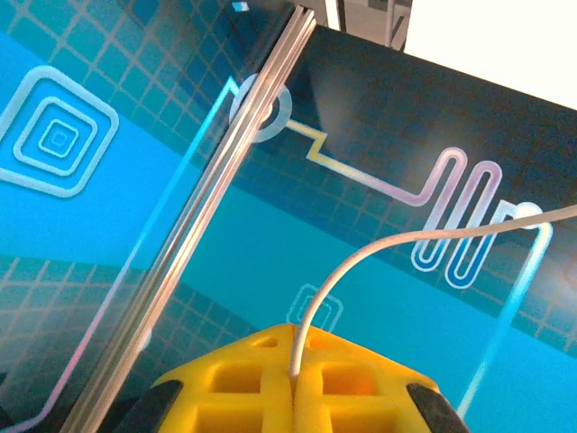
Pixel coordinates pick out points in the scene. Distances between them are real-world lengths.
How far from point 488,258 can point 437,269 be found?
7.3cm

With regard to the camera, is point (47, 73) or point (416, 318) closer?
point (47, 73)

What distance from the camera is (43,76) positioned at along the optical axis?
315 mm

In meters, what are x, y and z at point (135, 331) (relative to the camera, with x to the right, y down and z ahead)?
(-0.251, 0.190, 0.573)

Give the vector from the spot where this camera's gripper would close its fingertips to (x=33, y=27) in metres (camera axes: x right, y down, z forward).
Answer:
(-0.216, -0.193, 0.200)

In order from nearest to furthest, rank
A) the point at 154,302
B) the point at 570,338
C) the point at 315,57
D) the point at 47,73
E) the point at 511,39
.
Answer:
the point at 47,73 → the point at 570,338 → the point at 154,302 → the point at 315,57 → the point at 511,39

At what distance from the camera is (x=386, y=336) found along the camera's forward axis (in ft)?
1.724

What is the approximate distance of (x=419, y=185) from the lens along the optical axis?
552 mm

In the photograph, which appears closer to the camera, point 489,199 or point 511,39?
point 489,199

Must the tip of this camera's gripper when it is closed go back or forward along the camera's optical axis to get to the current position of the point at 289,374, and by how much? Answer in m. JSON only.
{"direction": "back", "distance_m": 0.027}

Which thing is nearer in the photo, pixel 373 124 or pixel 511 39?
pixel 373 124

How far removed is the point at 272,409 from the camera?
5.6 cm

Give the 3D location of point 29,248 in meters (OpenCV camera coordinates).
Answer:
(-0.283, 0.035, 0.378)

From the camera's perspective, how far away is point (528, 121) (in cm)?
53.4

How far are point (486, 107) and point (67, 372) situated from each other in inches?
29.99

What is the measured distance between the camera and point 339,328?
541 mm

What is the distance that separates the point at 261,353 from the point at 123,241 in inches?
19.34

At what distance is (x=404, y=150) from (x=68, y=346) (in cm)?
58.7

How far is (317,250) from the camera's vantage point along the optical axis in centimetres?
56.9

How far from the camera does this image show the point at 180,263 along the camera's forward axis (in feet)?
1.971

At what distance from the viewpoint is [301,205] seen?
0.588 m

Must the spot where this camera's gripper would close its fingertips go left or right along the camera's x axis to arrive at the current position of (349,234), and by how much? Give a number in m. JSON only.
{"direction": "right", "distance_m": 0.096}

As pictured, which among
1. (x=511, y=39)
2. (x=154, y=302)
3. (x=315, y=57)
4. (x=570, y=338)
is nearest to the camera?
(x=570, y=338)

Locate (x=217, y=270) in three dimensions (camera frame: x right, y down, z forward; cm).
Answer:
(-12.1, 9.2, 60.0)

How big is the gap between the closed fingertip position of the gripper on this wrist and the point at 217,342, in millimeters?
529

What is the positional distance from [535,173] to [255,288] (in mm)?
465

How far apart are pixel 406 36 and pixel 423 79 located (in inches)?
72.05
